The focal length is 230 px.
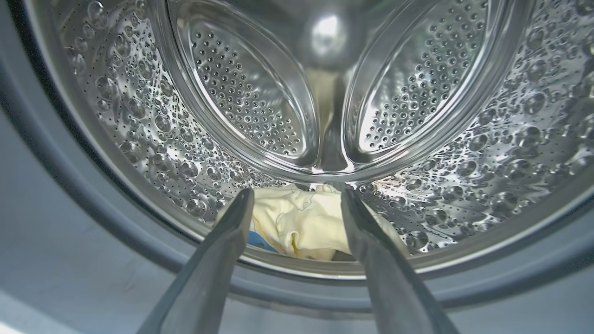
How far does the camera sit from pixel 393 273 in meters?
0.062

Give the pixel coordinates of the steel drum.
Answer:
(464, 153)

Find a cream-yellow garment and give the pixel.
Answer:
(301, 223)

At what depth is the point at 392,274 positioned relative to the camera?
0.062 meters
